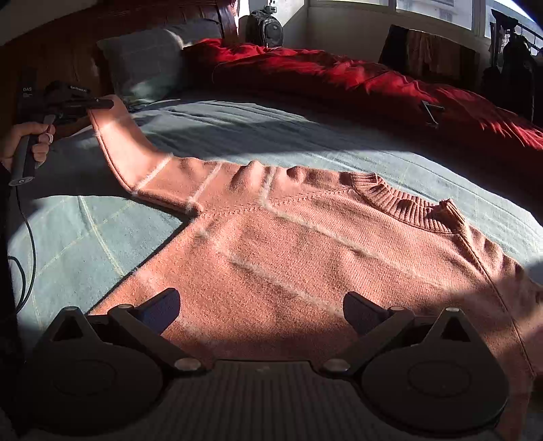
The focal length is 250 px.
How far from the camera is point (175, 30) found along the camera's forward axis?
836 mm

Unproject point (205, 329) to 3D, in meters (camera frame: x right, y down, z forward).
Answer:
(-0.052, 0.088, 0.216)

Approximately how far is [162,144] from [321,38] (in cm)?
222.4

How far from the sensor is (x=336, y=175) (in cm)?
38.9

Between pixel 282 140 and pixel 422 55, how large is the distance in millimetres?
1388

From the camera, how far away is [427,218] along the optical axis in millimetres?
305

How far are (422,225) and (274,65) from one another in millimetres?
739

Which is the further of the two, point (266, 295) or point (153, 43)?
point (153, 43)

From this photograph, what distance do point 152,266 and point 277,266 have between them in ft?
0.455

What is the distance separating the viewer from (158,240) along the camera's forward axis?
0.308 meters

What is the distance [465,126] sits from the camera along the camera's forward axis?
43.2cm

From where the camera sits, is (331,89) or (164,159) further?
(331,89)

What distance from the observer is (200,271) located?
26.3cm

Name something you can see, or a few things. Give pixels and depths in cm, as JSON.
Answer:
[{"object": "blue-green checked bedspread", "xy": [237, 135], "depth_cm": 53.3}]

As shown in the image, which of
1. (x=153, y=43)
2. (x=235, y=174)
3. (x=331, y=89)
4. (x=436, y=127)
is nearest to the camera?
(x=235, y=174)

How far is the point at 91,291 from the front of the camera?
248 mm

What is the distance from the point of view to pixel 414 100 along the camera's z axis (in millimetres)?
521

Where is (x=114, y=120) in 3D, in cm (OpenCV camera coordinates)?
(-25.0, -19.1, 34.3)
